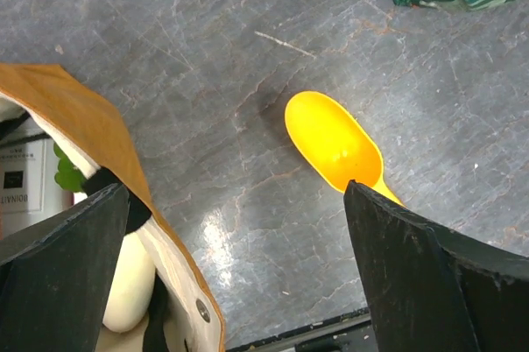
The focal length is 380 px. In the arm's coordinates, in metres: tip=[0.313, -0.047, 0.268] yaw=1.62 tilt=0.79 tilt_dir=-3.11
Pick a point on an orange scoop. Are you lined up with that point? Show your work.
Orange scoop: pixel (339, 150)
Where the gripper would land if lowered vertically: (232, 138)
Gap right in the picture: about 0.111 m
Gap up in the picture: about -0.011 m
Picture right, in the arm's axes = (cos(yaw), sin(yaw)) = (cos(1.62), sin(1.62)) = (-0.049, 0.999)
Picture up, in the arm's axes = (-sin(yaw), cos(yaw)) = (-0.999, -0.049)
Move = gap right * picture right + gap up * picture up = 0.111 * (-0.049, 0.999) + (-0.011) * (-0.999, -0.049) = (0.006, 0.111) m
New position = tip + move = (0.313, -0.047) + (0.006, 0.111) = (0.319, 0.064) m
Distance to move = sqrt(0.006^2 + 0.111^2) = 0.111 m
Lined up (within 0.02 m)? 0.111 >= 0.02, so no
